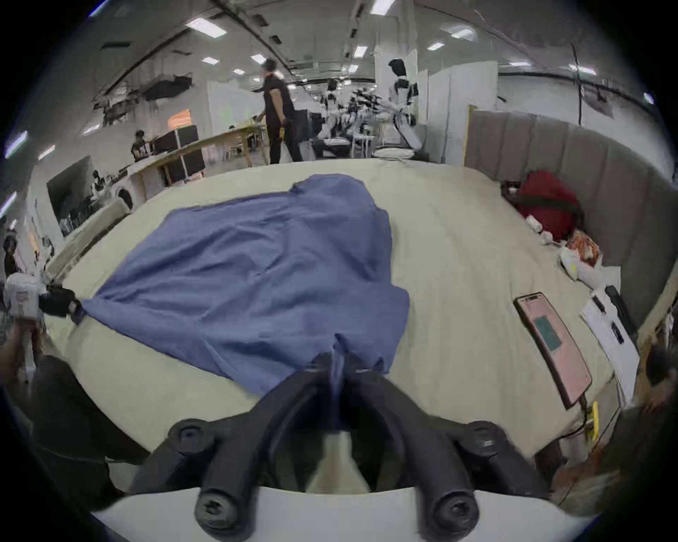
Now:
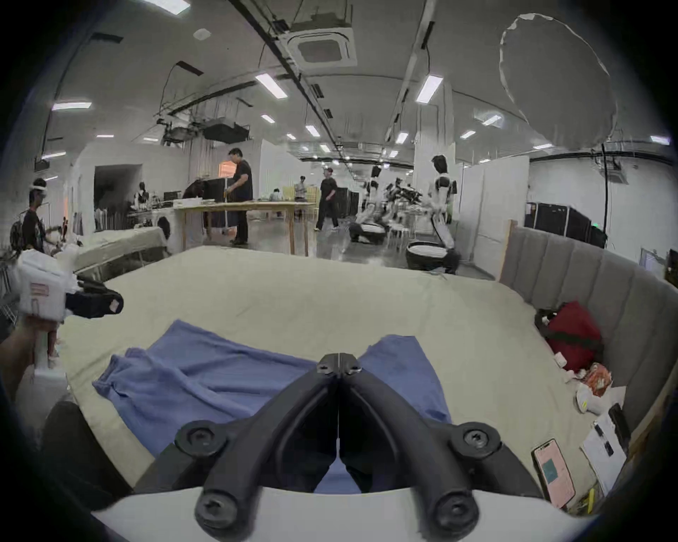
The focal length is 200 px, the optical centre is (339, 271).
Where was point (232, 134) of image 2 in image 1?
[174, 87]
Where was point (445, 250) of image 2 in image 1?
[412, 151]
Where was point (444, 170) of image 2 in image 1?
[403, 73]
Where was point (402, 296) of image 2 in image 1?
[349, 172]
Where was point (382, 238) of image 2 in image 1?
[348, 150]
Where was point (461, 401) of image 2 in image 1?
[404, 238]
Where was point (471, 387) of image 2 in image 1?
[418, 228]
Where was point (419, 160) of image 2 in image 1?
[380, 71]
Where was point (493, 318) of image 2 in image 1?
[452, 185]
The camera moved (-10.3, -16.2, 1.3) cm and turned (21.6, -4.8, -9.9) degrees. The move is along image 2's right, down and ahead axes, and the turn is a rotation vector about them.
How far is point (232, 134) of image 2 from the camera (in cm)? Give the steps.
In image 1: (174, 87)
Lens distortion: too large to triangulate
Depth ≈ 523.0 cm
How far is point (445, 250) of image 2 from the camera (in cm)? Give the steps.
In image 1: (412, 151)
Lens distortion: too large to triangulate
Depth ≈ 227.8 cm
